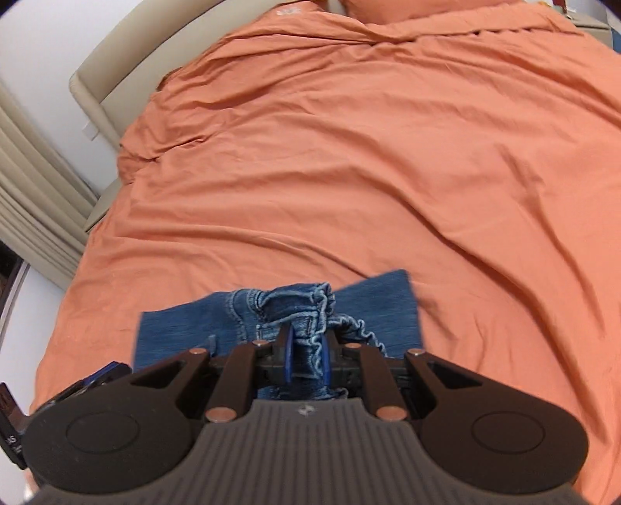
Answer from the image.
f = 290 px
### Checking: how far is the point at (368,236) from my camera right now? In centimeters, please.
29.9

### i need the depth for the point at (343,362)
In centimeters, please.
9.4

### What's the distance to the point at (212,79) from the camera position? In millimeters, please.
686

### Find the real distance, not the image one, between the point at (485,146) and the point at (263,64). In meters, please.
0.626

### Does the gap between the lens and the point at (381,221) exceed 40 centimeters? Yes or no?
no

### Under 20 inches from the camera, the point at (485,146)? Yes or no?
yes

